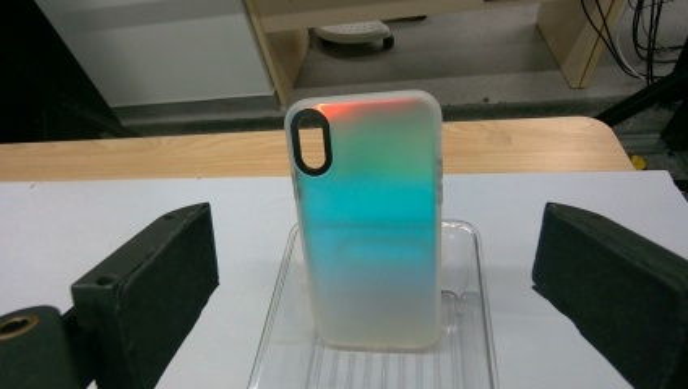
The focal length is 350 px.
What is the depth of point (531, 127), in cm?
35.0
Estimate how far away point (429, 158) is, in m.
0.163
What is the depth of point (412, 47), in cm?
170.9
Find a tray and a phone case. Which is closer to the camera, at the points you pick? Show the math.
Tray: pixel (297, 363), depth ≈ 21.8 cm
Phone case: pixel (369, 196), depth ≈ 17.5 cm
Comparison: 17.5 < 21.8
Closer to the camera: phone case
